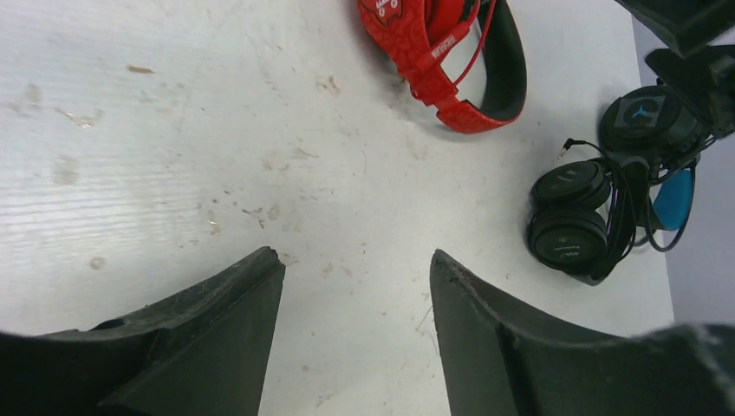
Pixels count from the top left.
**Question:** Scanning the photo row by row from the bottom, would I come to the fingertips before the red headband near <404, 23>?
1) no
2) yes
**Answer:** 2) yes

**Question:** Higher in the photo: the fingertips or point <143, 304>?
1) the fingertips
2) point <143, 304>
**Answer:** 1) the fingertips

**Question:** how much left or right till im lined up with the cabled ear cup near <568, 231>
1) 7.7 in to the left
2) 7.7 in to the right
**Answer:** 2) 7.7 in to the right

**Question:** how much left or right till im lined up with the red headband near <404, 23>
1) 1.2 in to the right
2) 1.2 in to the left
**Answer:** 1) 1.2 in to the right

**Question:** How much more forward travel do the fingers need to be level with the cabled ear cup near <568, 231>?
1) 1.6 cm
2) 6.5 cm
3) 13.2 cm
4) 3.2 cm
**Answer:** 3) 13.2 cm

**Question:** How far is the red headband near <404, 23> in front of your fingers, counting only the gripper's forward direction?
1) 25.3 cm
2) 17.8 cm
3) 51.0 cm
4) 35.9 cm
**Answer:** 2) 17.8 cm

